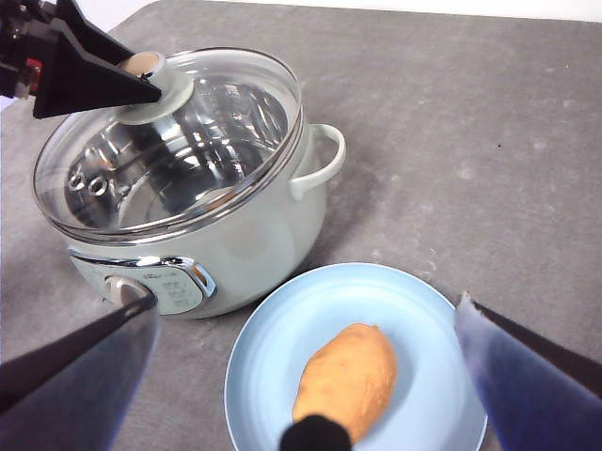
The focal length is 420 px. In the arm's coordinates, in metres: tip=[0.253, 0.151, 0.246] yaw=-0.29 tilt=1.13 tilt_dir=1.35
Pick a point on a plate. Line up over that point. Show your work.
Plate: at (281, 339)
Where the gripper would land: below the image
Error right in the image ≈ -0.053 m
Error up in the image ≈ 0.109 m
Image right, in the arm's axes = (cos(yaw), sin(yaw)) = (cos(-0.29), sin(-0.29)) = (0.958, -0.286)
Image up, in the arm's axes = (-sin(yaw), cos(yaw)) = (0.286, 0.958)
Move = error right * image right + error up * image up = -0.053 * (0.958, -0.286) + 0.109 * (0.286, 0.958) = (-0.020, 0.120) m
New position = tip + move = (0.253, 0.151) + (-0.020, 0.120) = (0.233, 0.271) m
Distance to move = sqrt((-0.020)^2 + 0.120^2) = 0.122 m
Lined up before the move (within 0.02 m)? 0.122 >= 0.02, so no
